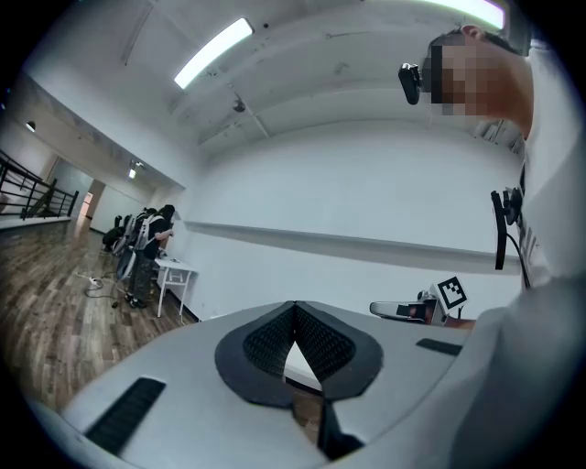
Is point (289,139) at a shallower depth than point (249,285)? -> No
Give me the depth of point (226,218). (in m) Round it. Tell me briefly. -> Close to 1.7 m.
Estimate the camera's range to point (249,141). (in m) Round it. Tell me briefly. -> Roughly 2.2 m from the viewpoint.
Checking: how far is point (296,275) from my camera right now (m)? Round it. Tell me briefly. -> Around 1.3 m.
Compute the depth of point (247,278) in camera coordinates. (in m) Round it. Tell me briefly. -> The camera is 1.5 m from point (247,278).
